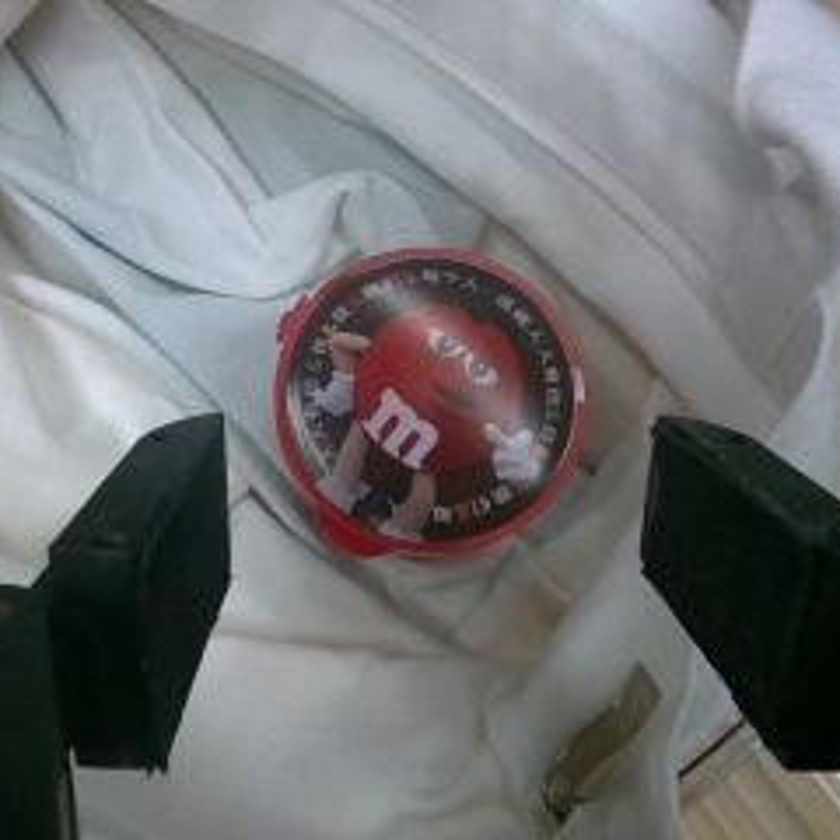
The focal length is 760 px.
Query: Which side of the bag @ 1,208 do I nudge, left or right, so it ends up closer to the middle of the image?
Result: Left.
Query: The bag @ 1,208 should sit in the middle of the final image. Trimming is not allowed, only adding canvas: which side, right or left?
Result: Left.
